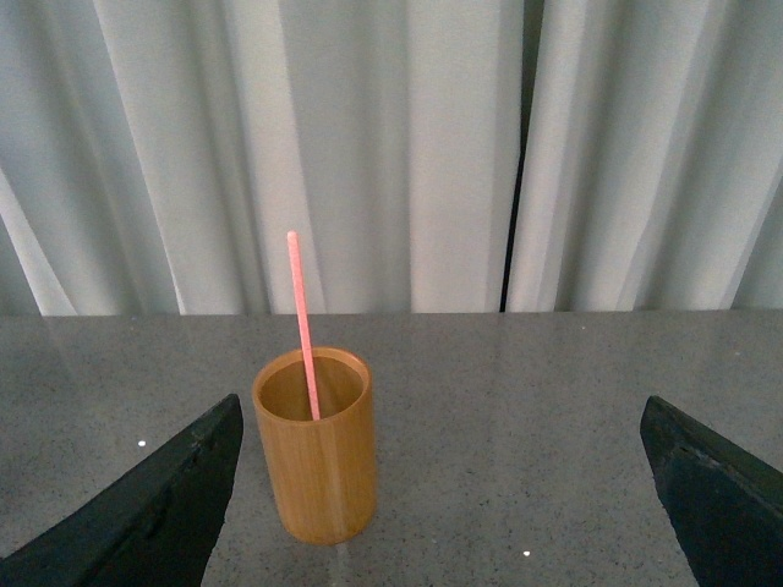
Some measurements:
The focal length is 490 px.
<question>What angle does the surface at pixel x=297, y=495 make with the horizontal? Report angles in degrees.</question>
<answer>89</answer>
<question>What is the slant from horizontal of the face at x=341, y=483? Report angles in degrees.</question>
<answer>89</answer>
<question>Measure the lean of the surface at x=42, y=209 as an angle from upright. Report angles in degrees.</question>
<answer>4</answer>
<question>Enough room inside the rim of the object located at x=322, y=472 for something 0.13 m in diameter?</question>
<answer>no</answer>
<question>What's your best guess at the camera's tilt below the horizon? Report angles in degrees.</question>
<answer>30</answer>
